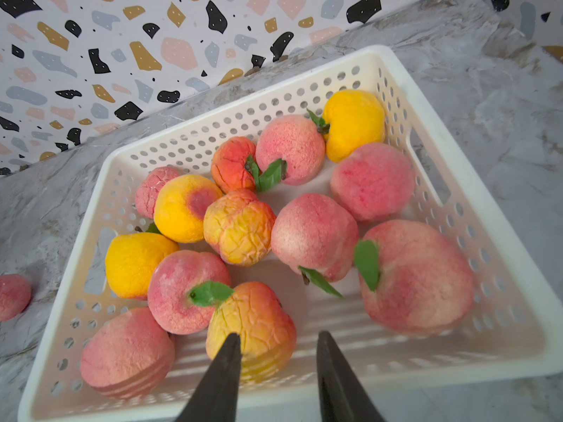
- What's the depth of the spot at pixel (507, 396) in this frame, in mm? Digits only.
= 160
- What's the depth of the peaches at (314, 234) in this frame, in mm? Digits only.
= 176
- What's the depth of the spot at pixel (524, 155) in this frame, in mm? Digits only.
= 224
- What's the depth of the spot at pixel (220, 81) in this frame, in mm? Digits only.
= 478
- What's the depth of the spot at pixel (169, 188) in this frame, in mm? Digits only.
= 248
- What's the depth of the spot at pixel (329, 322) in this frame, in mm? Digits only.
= 210
